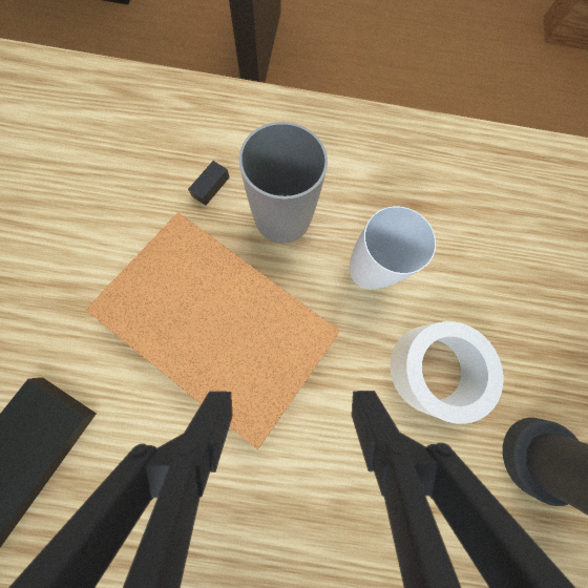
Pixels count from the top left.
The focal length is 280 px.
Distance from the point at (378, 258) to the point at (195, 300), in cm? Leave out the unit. 24.3
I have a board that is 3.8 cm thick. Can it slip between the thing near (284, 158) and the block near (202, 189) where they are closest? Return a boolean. True
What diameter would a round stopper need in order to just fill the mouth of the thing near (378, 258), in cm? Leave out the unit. 7.2
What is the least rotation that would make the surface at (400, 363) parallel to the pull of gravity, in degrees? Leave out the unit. 0
